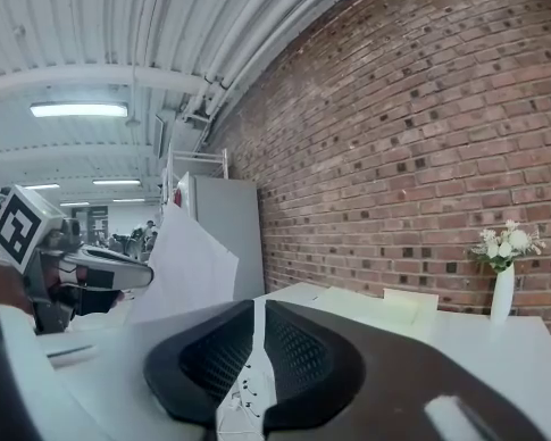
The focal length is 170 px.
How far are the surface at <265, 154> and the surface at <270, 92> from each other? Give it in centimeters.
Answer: 53.3
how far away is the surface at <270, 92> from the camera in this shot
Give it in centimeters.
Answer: 123.1
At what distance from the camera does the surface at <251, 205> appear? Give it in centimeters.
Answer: 130.6
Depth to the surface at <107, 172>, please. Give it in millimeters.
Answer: 2904
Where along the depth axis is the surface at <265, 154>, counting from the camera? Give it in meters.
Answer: 1.345
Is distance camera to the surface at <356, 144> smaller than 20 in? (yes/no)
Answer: no
